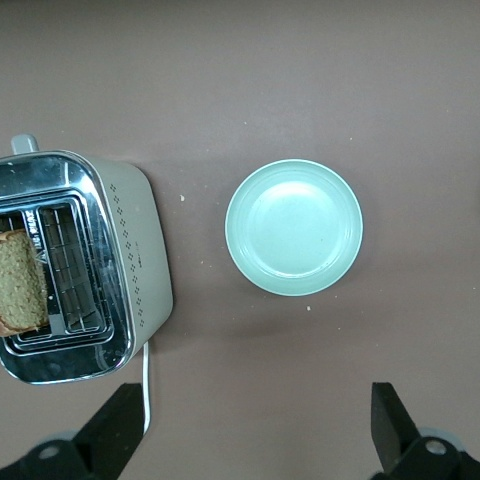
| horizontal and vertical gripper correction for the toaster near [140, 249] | Left 0.165 meters and up 0.028 meters |
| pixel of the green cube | Green cube not visible |
